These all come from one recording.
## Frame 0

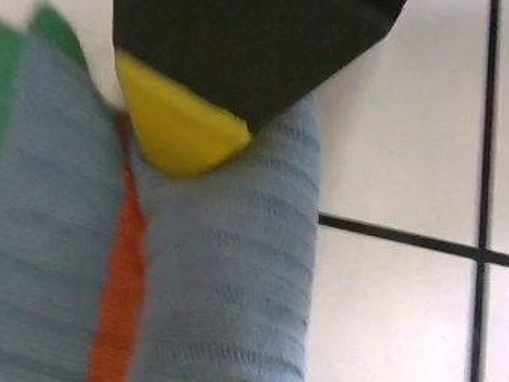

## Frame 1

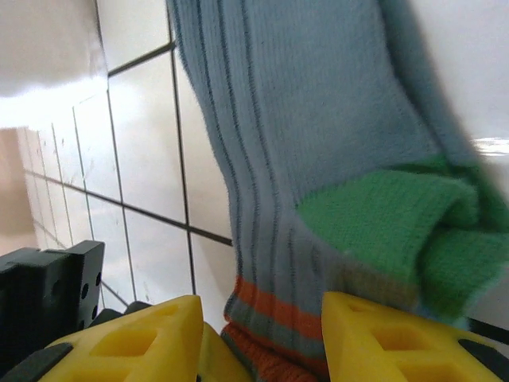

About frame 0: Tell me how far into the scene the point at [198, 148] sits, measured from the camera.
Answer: 5.4 inches
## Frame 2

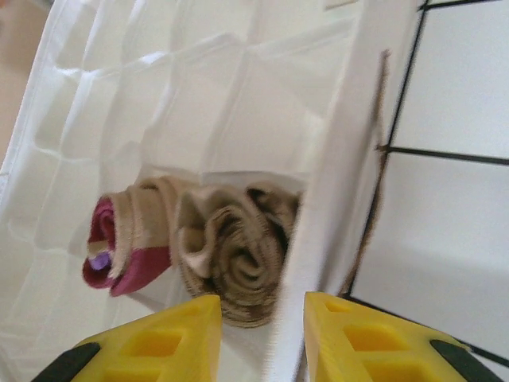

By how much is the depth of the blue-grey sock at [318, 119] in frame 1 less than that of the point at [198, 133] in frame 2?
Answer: 5.6 inches
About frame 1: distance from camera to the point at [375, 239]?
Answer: 3.2 inches
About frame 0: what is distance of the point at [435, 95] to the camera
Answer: 7.8 inches
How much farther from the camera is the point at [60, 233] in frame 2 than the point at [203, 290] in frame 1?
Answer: 4.9 inches
